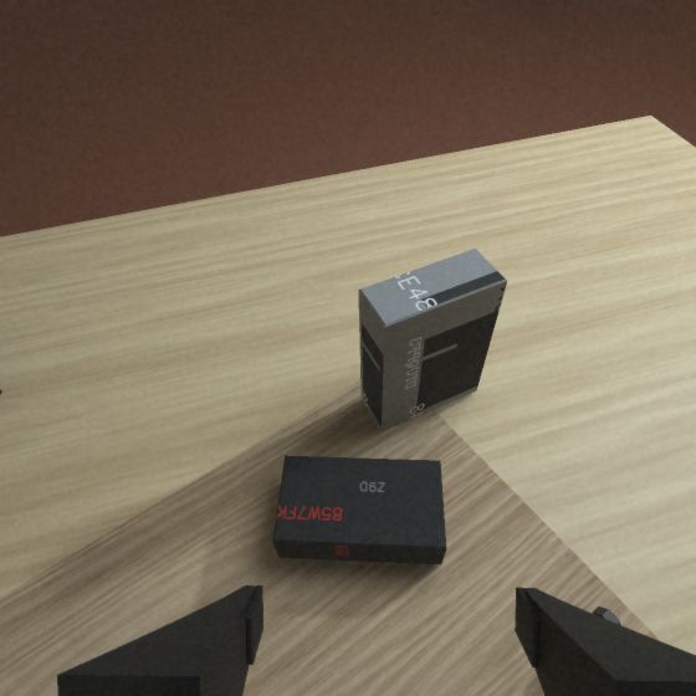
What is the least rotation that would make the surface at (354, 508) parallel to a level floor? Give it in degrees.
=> 0 deg
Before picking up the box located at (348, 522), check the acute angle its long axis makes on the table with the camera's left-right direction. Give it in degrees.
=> 3 deg
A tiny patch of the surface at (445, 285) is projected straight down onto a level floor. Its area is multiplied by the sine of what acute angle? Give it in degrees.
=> 90 deg
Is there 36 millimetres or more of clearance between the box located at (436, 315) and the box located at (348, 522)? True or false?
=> False
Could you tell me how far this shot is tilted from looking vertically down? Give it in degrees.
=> 39 deg
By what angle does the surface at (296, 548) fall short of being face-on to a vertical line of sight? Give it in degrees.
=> 89 deg
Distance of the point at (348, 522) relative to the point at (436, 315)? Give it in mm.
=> 93 millimetres
